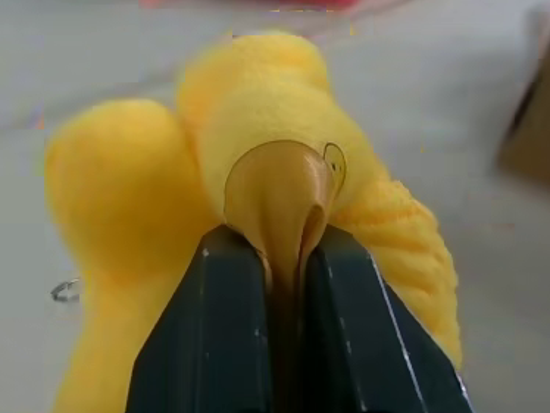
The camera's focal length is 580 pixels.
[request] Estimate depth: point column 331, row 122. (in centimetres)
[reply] 9.5 cm
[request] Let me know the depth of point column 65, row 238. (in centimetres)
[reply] 11.5 cm
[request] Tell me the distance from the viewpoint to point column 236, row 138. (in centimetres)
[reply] 8.6 cm
